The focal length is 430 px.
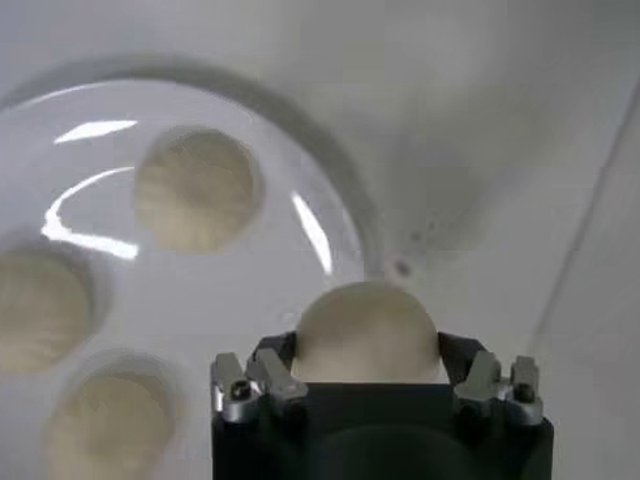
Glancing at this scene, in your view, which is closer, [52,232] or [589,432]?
[52,232]

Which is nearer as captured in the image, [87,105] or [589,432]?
[87,105]

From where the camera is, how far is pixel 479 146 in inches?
15.43

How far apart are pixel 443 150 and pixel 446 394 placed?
0.276m

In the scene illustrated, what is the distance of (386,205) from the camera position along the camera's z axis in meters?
0.385

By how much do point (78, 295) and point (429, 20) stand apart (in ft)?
1.224

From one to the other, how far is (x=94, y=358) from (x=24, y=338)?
0.053 m

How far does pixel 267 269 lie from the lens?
36.9 cm

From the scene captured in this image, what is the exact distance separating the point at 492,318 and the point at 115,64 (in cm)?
40.1

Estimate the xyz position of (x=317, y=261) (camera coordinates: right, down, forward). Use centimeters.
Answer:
(-0.2, 1.9, 37.1)

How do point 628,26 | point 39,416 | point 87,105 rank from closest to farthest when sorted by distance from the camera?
point 87,105 → point 39,416 → point 628,26

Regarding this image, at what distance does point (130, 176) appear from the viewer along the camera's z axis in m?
0.342

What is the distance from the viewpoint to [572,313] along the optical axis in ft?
1.197

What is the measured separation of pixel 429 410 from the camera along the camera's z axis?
149 millimetres

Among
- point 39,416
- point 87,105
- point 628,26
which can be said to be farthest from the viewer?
point 628,26

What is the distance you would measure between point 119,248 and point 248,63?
0.181 meters

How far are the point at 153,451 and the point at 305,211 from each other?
0.237 meters

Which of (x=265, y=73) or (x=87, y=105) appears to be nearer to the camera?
(x=87, y=105)

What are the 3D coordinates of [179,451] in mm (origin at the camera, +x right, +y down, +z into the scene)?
(-122, 185, 378)

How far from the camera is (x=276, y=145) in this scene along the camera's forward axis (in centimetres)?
35.5

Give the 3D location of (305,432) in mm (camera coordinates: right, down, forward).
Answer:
(-4, 63, 139)

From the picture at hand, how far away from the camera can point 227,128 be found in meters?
0.341

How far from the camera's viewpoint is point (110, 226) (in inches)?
13.63
